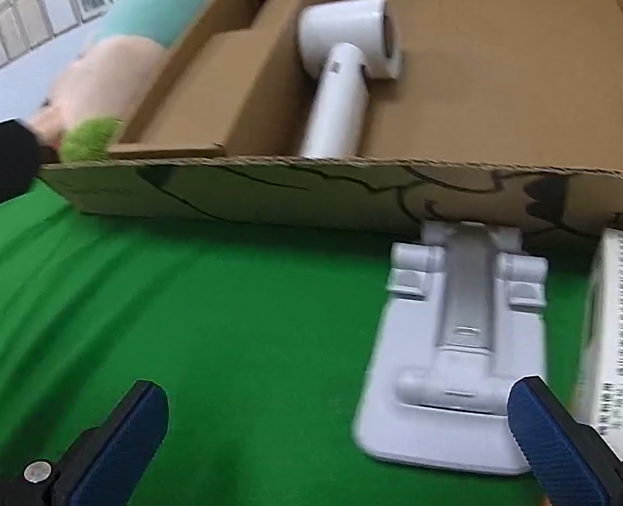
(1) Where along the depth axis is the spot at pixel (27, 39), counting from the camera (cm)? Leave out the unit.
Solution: 143.8
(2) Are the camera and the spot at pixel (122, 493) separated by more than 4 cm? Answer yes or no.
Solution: Yes.
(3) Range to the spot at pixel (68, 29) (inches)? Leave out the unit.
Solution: 53.8
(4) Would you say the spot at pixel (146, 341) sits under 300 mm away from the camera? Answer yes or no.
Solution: Yes.
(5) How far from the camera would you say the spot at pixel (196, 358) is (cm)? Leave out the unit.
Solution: 17.8
